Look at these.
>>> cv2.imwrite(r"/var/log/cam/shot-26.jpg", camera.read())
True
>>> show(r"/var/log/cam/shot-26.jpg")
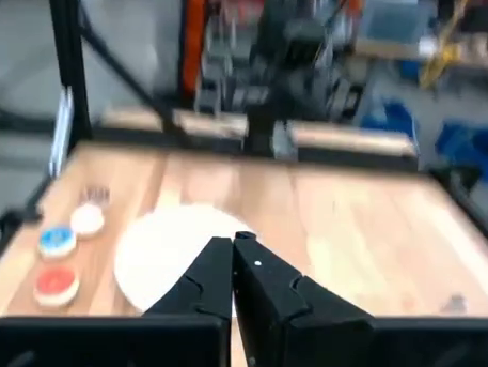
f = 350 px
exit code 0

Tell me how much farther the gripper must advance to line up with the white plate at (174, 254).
~30.3 centimeters

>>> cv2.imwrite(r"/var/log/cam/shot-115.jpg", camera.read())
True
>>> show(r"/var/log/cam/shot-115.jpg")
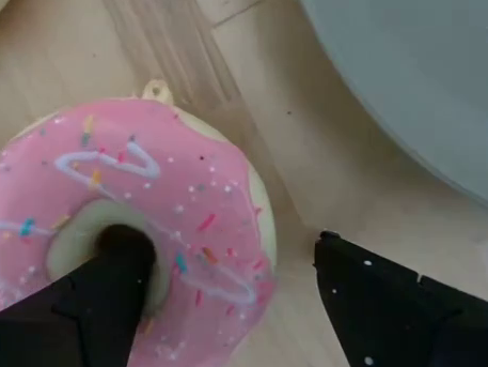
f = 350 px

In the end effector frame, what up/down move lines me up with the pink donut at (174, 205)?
2.2 centimeters up

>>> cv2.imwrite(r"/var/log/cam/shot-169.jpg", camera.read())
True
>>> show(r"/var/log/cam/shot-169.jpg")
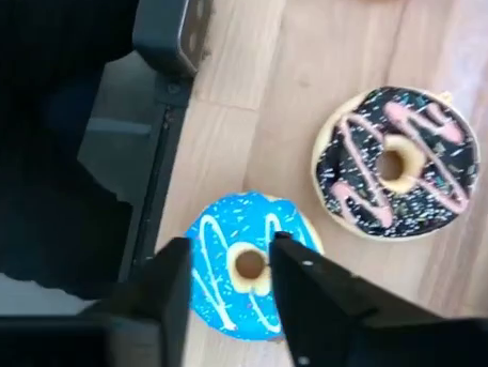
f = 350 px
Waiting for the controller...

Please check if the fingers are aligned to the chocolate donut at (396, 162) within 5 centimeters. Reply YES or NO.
NO

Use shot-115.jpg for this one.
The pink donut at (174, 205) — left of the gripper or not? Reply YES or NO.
YES

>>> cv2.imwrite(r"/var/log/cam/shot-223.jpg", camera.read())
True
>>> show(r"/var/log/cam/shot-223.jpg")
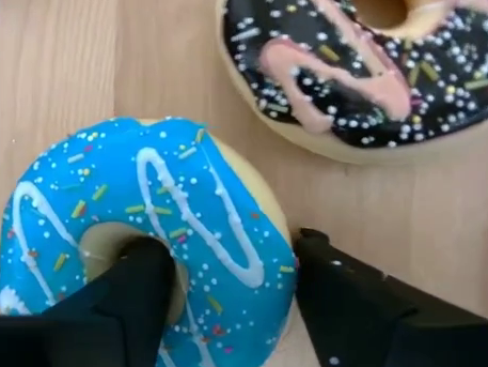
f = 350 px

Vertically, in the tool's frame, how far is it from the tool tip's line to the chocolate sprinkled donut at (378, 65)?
5.4 centimeters up

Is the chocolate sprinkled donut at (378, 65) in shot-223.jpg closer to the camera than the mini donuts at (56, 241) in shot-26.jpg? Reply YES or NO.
YES

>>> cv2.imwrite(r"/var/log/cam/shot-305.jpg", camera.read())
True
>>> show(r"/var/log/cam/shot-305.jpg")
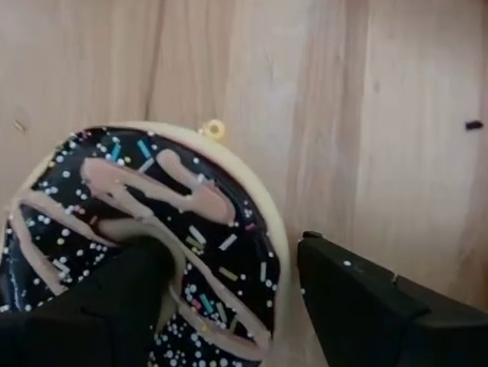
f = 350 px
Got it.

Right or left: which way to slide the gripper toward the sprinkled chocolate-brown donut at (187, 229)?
left

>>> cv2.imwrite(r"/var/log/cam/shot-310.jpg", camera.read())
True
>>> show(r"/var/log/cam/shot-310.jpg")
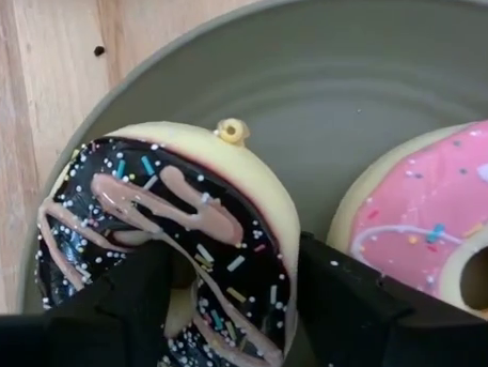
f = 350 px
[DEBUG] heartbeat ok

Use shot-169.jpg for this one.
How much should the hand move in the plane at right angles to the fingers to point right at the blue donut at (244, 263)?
1.6 centimeters right, 5.4 centimeters down

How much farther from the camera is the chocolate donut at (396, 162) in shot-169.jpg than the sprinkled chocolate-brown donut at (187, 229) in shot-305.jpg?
10.4 centimeters

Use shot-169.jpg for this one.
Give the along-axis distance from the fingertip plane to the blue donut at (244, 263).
~7.2 centimeters

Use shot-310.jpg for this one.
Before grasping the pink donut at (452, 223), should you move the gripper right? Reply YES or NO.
YES

